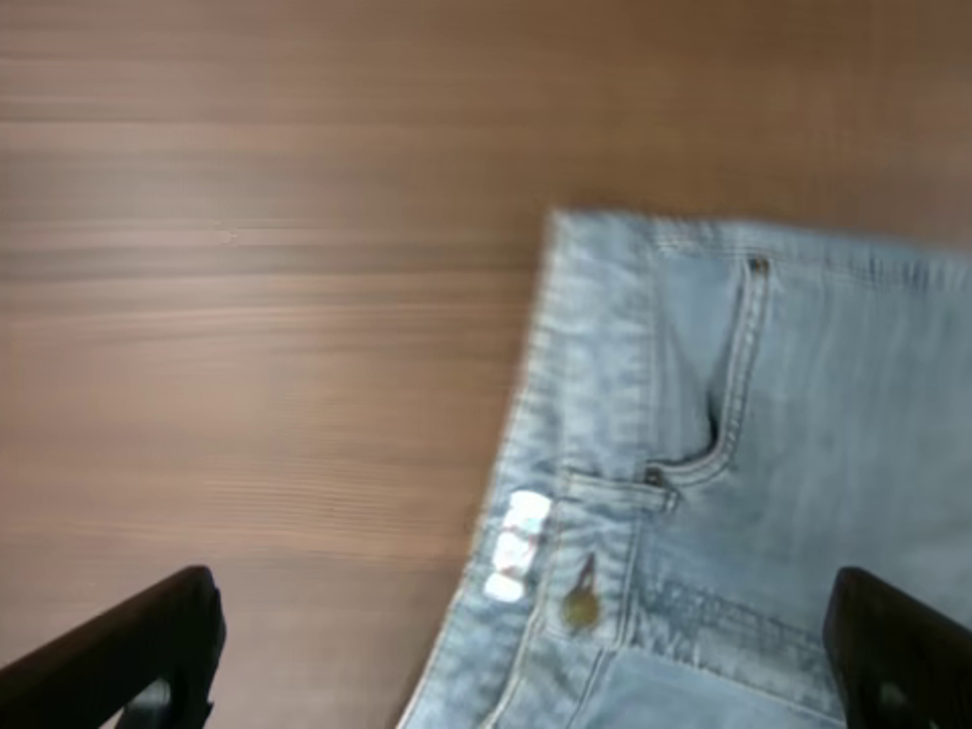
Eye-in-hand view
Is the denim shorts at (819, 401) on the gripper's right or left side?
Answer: Right.
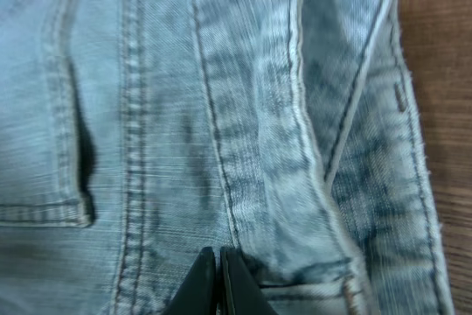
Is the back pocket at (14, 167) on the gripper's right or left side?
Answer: Left.
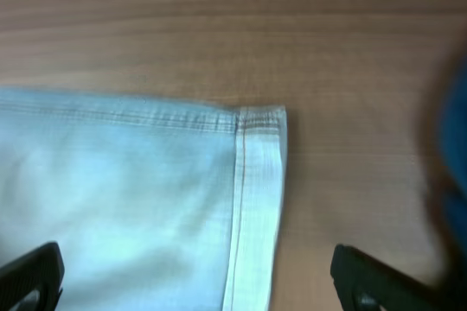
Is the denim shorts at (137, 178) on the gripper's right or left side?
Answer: Left.
